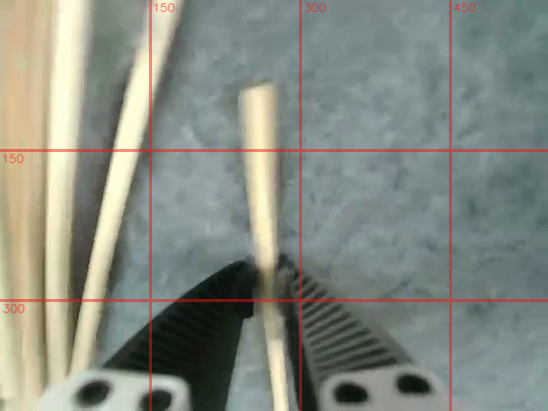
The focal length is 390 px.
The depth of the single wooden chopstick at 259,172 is 10.4 cm.
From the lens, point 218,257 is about 12.2 cm away.
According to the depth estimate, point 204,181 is 10.7 cm from the camera.
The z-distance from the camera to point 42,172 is 10.5 cm.
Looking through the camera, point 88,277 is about 12.3 cm away.
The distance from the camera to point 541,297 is 12.5 cm.
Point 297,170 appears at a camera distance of 10.2 cm.
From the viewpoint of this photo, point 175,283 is 12.7 cm away.
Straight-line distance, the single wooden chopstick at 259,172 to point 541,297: 10.0 cm.
